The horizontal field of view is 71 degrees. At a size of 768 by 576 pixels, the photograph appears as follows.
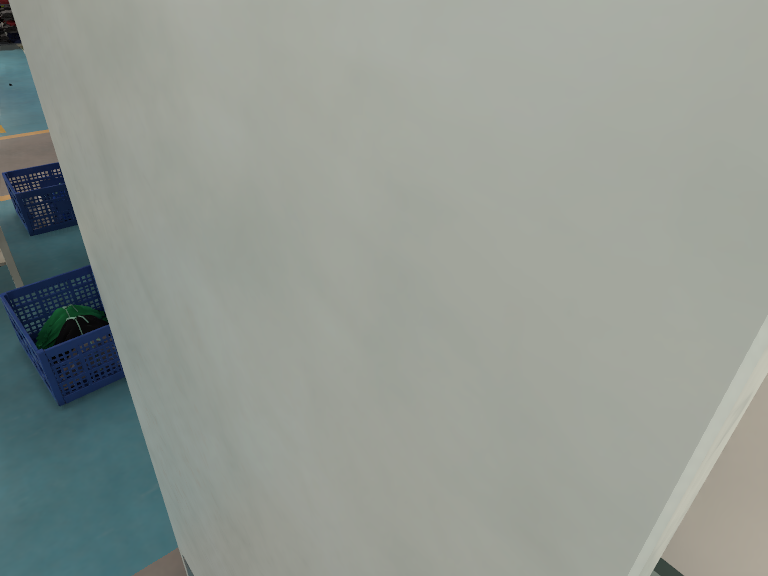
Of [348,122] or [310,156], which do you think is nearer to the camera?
[348,122]

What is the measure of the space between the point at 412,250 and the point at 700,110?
0.461ft

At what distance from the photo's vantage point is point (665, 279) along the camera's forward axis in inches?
6.63

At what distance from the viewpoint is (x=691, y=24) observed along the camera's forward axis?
0.459ft

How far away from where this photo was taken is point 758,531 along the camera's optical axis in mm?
581

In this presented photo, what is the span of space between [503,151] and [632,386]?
0.096m

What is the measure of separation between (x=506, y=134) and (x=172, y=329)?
631mm

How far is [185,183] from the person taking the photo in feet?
1.595

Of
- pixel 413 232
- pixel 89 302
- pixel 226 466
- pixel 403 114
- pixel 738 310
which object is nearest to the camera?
pixel 738 310

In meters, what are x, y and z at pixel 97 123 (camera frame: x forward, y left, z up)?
(0.663, 0.351, 0.202)

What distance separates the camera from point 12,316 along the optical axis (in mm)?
2535

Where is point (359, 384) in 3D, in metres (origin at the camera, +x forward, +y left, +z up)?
(0.354, 0.016, -0.063)

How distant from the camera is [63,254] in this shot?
359.6cm

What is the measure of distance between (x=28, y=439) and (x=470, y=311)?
8.818 ft

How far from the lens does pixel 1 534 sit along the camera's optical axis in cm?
197.1

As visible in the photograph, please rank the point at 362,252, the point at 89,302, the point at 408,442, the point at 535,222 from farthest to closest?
1. the point at 89,302
2. the point at 408,442
3. the point at 362,252
4. the point at 535,222

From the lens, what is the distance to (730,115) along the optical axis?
140 mm

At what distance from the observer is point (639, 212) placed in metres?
0.168

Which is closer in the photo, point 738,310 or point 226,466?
point 738,310

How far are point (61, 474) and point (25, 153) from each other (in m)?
4.063

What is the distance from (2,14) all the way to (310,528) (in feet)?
35.775

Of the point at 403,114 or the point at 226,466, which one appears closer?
the point at 403,114

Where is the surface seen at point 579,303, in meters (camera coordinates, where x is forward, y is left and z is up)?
(0.197, -0.071, -0.006)
